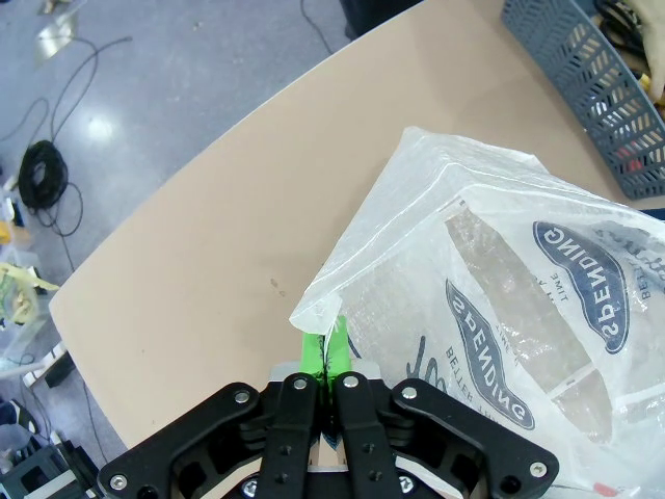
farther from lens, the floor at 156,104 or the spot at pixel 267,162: floor at 156,104
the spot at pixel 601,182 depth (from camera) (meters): 0.338
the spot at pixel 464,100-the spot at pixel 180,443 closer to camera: spot at pixel 180,443
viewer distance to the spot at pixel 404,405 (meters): 0.096
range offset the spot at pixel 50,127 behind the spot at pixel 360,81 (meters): 1.110
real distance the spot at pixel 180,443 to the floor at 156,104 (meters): 1.627
